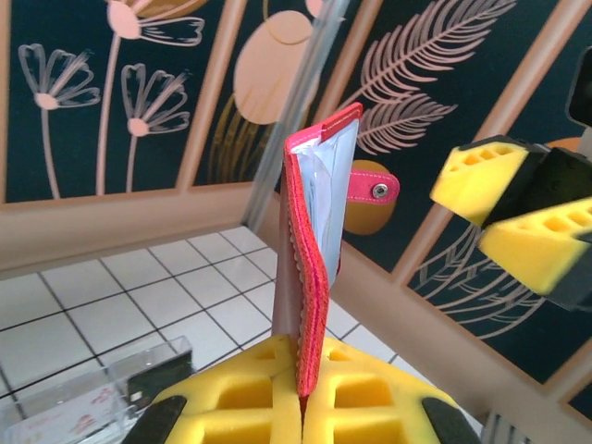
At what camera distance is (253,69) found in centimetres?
76.5

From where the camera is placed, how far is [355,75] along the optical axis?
32.15 inches

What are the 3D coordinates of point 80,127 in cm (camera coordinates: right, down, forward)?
(-33.4, -15.2, 56.8)

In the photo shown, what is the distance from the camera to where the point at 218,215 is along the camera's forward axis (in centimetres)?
95.8

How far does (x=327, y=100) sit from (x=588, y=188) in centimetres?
72.1

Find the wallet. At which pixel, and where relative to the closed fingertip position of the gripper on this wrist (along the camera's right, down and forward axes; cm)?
(311,240), offset (0.2, -3.1, -2.4)

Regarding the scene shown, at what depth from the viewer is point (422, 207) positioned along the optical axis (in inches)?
30.61

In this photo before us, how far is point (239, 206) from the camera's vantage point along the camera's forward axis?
3.289 ft

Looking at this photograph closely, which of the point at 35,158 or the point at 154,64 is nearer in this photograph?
the point at 35,158

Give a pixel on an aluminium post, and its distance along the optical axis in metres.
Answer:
(296, 102), 0.898 metres

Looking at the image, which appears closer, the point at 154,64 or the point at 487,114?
the point at 154,64

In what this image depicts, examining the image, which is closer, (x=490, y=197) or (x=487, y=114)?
(x=490, y=197)

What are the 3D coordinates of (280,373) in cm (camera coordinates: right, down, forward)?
(-0.3, 3.0, 7.3)

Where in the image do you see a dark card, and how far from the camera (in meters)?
[153, 384], 0.432 meters

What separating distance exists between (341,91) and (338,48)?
9.4 centimetres

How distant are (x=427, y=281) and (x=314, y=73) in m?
0.544

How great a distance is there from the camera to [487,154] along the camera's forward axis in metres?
0.227

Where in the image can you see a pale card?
(65, 420)

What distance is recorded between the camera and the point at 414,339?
2.706 feet

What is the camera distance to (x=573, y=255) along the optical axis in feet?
0.541

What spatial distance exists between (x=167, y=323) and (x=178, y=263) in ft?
0.553
